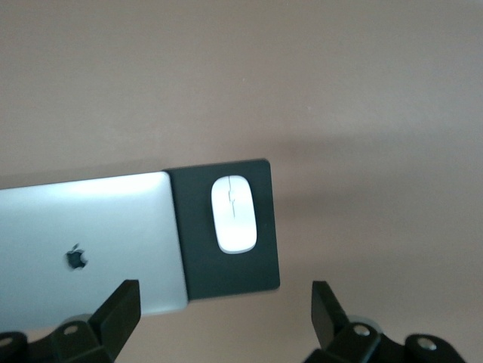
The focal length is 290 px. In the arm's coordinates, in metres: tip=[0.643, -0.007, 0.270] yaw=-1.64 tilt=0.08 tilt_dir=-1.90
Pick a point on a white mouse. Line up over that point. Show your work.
White mouse: at (232, 200)
Where the gripper would land: (223, 208)
Gap right in the picture ≈ 0.012 m
Gap up in the picture ≈ 0.012 m
Picture right, in the arm's axes = (cos(yaw), sin(yaw)) = (cos(-1.64), sin(-1.64)) = (-0.069, -0.998)
Picture up, in the arm's axes = (-sin(yaw), cos(yaw)) = (0.998, -0.069)
Move = gap right * picture right + gap up * picture up = 0.012 * (-0.069, -0.998) + 0.012 * (0.998, -0.069) = (0.011, -0.013) m
New position = tip + move = (0.643, -0.007) + (0.011, -0.013) = (0.654, -0.020) m
Distance to move = sqrt(0.011^2 + (-0.013)^2) = 0.017 m
Lined up before the move (within 0.02 m)? 0.017 < 0.02, so yes
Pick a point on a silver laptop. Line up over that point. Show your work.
Silver laptop: at (76, 238)
Where the gripper would land: (223, 208)
Gap right in the picture ≈ -0.210 m
Gap up in the picture ≈ -0.038 m
Picture right, in the arm's axes = (cos(yaw), sin(yaw)) = (cos(-1.64), sin(-1.64)) = (-0.069, -0.998)
Picture up, in the arm's axes = (-sin(yaw), cos(yaw)) = (0.998, -0.069)
Move = gap right * picture right + gap up * picture up = -0.210 * (-0.069, -0.998) + (-0.038) * (0.998, -0.069) = (-0.023, 0.212) m
New position = tip + move = (0.643, -0.007) + (-0.023, 0.212) = (0.620, 0.205) m
Distance to move = sqrt((-0.023)^2 + 0.212^2) = 0.213 m
Lined up before the move (within 0.02 m)? 0.213 >= 0.02, so no
